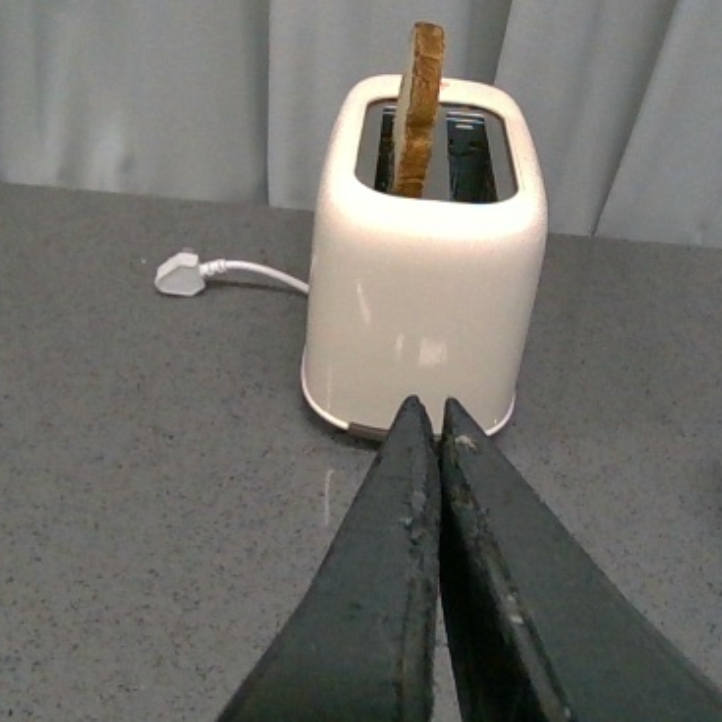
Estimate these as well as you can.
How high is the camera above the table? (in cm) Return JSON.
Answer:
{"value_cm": 35.3}
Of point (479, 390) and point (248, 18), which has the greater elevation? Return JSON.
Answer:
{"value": "point (248, 18)"}
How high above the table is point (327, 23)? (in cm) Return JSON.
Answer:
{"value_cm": 17.6}
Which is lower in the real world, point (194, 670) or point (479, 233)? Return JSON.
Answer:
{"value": "point (194, 670)"}
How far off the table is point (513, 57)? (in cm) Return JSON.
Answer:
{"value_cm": 16.4}
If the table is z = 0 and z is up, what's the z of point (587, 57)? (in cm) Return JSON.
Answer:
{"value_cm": 16.7}
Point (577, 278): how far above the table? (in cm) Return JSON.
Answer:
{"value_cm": 0.0}
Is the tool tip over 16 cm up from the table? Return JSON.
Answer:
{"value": true}
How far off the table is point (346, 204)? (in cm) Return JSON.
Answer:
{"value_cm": 16.1}
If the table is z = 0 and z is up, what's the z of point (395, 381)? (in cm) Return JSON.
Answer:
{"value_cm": 6.2}
